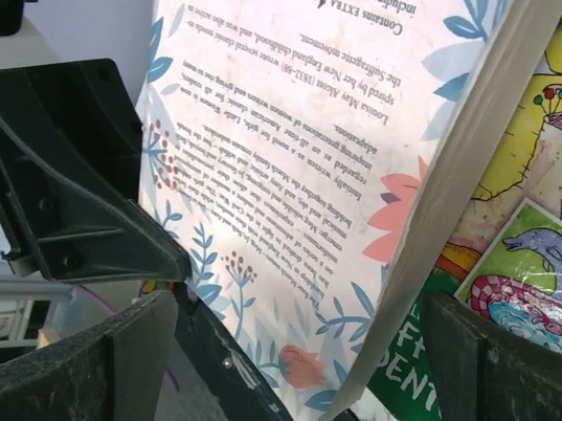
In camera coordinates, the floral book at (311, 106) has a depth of 13.2 cm.
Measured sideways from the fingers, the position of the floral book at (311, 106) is 0.6 cm right.
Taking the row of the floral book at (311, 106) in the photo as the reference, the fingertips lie below it.
